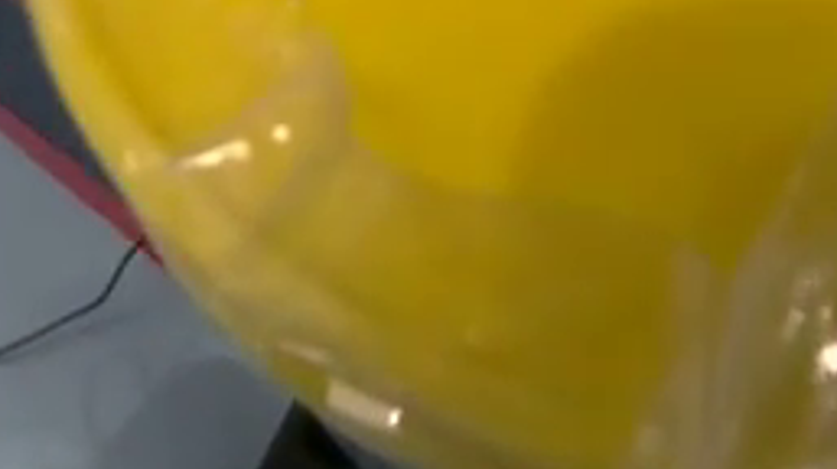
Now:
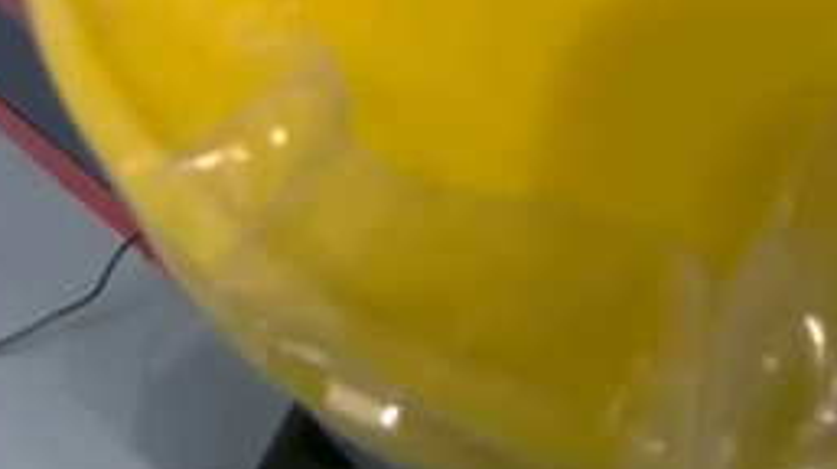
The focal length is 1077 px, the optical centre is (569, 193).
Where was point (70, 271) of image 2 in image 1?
[75, 276]
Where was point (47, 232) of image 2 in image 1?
[50, 240]
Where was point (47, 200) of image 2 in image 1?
[51, 208]
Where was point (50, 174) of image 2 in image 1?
[55, 182]
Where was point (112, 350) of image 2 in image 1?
[115, 356]
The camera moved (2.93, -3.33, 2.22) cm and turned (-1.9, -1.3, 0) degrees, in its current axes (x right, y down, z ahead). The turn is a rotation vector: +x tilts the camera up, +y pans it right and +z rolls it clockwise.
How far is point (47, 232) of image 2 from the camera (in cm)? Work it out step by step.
Same point in image 1: (50, 240)
Lens distortion: small
With the camera's turn undone = (50, 240) rotated by (1.9, 1.3, 0) degrees = (80, 204)
Disparity in x = 80 - 47 = 33 px
Pixels from centre = 80 - 569 = -489 px
Depth = (focal length × move right - pixels from centre × move ahead) / disparity = (1077 × 2.93 - (-489) × 2.22) / 33 = (3155.61 - (-1085.58)) / 33 = 4241.19 / 33 = 128.5 cm
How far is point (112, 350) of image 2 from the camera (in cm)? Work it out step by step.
Same point in image 1: (115, 356)
Lens distortion: small
With the camera's turn undone = (115, 356) rotated by (1.9, 1.3, 0) degrees = (145, 318)
Disparity in x = 145 - 112 = 33 px
Pixels from centre = 145 - 569 = -424 px
Depth = (focal length × move right - pixels from centre × move ahead) / disparity = (1077 × 2.93 - (-424) × 2.22) / 33 = (3155.61 - (-941.28)) / 33 = 4096.89 / 33 = 124.1 cm
